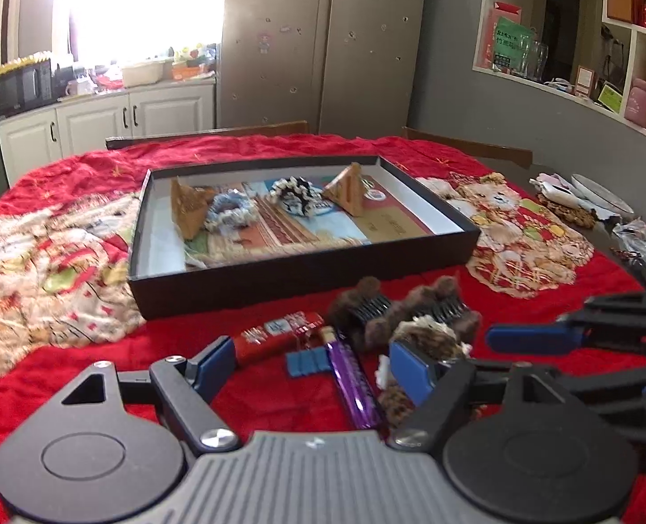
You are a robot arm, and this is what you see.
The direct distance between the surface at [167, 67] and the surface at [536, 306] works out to 200.1 cm.
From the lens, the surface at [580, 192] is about 63.3 cm away.
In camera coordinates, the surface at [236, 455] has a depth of 5.1 cm.
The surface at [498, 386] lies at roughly 8.5 cm from the camera.
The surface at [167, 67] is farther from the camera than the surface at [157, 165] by 103.6 cm.
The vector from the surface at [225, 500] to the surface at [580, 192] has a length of 91.1 cm.
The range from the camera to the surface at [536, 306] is 27.8 cm.
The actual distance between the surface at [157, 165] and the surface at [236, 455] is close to 51.5 cm.
